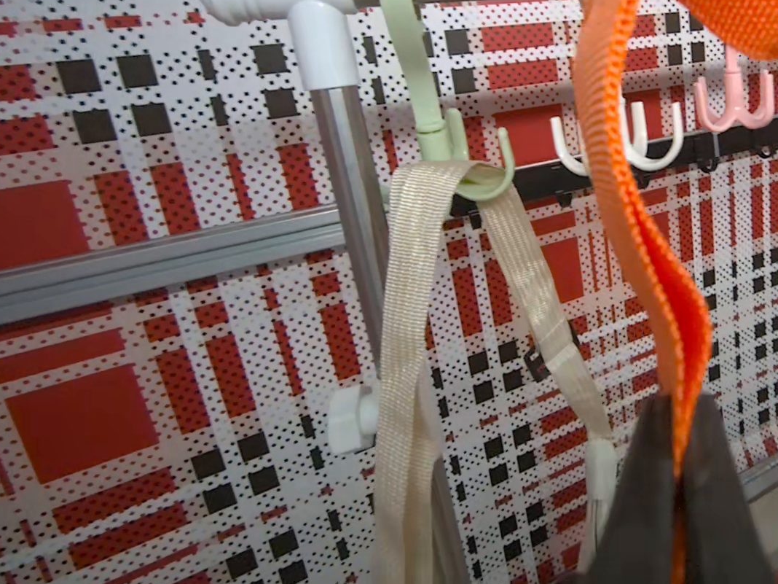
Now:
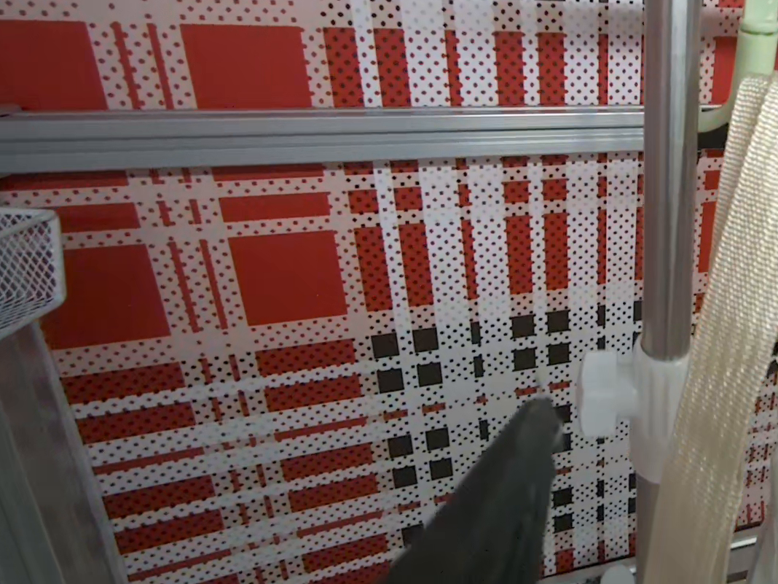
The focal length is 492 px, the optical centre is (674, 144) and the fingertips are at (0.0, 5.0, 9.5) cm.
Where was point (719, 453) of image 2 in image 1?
[405, 426]
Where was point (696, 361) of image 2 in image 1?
[385, 368]
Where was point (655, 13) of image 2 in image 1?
[328, 138]
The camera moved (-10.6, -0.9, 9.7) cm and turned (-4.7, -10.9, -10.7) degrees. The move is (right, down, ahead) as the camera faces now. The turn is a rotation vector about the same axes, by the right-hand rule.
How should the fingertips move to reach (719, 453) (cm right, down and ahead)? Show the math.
In image 1: (405, 426)
Lens distortion: small
With the camera's turn undone = (405, 426) rotated by (4.7, 10.9, 10.7) degrees = (486, 315)
Parallax in x = 486 - 719 = -233 px
Pixels from centre = 486 - 674 = -188 px
Depth = (focal length * move right - pixels from centre * move ahead) / parallax = (492 * (-10.6) - (-188) * 9.7) / (-233) = (-5215.2 - (-1823.6)) / (-233) = -3391.6 / (-233) = 14.6 cm
Right of the camera ≈ 1.3 cm
Down from the camera ≈ 8.6 cm
Offset = (right, down, depth) - fingertips = (1.3, 8.6, 14.6) - (0.0, 5.0, 9.5) = (1.3, 3.6, 5.1) cm
Between the fingers? no
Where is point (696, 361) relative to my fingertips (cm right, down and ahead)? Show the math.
In image 1: (385, 368)
Lens distortion: small
With the camera's turn undone = (385, 368) rotated by (4.7, 10.9, 10.7) degrees = (477, 261)
Parallax in x = 477 - 696 = -219 px
Pixels from centre = 477 - 674 = -197 px
Depth = (focal length * move right - pixels from centre * move ahead) / parallax = (492 * (-10.6) - (-197) * 9.7) / (-219) = (-5215.2 - (-1910.9)) / (-219) = -3304.3 / (-219) = 15.1 cm
Right of the camera ≈ 0.7 cm
Down from the camera ≈ 6.2 cm
Offset = (right, down, depth) - fingertips = (0.7, 6.2, 15.1) - (0.0, 5.0, 9.5) = (0.7, 1.2, 5.6) cm
Between the fingers? no
